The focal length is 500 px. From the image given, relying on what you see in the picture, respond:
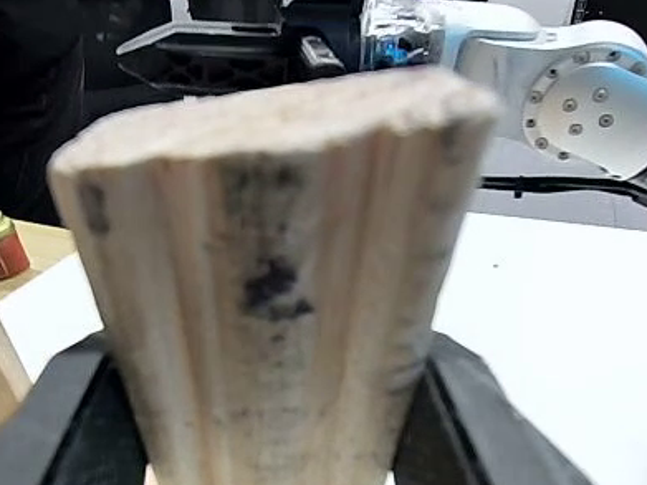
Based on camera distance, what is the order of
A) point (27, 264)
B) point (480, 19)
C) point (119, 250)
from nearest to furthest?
1. point (119, 250)
2. point (480, 19)
3. point (27, 264)

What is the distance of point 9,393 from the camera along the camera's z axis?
0.161 metres

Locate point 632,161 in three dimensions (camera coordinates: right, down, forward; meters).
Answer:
(0.150, -0.039, 0.273)

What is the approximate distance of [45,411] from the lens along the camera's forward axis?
58 mm

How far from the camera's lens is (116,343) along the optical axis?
0.217 feet

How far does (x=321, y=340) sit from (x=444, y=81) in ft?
0.117

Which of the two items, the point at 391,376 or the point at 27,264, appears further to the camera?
the point at 27,264

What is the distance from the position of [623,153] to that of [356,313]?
0.256 metres

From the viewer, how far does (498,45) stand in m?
0.274

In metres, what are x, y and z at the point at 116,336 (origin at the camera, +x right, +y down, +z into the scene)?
(-0.029, 0.013, 0.065)

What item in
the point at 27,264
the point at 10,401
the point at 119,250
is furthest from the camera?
the point at 27,264

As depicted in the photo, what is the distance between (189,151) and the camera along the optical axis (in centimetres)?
5.4

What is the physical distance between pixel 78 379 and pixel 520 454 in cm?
5.6

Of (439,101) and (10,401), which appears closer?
(439,101)

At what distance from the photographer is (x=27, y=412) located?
58 mm

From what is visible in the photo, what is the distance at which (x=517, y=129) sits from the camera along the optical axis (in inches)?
11.17

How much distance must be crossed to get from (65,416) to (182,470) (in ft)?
0.090

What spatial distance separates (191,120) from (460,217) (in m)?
0.035

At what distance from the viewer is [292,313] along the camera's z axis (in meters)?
0.063

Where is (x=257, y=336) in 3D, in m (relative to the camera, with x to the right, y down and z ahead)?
(-0.009, 0.012, 0.064)

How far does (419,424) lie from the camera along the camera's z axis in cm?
7.2

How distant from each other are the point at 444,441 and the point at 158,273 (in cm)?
4.2

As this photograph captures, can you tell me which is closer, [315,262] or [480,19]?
[315,262]
